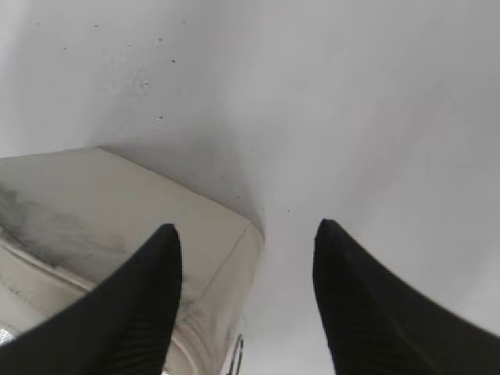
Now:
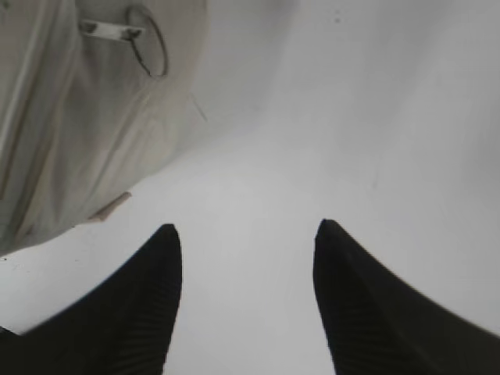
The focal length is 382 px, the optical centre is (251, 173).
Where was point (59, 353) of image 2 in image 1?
on the gripper
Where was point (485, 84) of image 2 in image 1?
hidden
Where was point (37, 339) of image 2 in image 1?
on the gripper
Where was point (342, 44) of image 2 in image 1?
hidden
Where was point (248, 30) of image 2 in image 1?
[303, 280]
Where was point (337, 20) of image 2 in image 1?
hidden
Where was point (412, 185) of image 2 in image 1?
out of view
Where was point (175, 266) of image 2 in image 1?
on the gripper
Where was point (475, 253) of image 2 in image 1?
out of view
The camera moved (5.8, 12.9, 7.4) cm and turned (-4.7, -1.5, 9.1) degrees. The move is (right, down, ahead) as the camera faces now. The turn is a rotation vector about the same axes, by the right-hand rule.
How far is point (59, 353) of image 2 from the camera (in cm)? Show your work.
In image 1: it moves with the camera, so can't triangulate
Estimated depth ≈ 6.0 cm
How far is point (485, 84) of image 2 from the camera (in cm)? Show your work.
In image 1: hidden, so can't triangulate
Estimated depth ≈ 20.0 cm
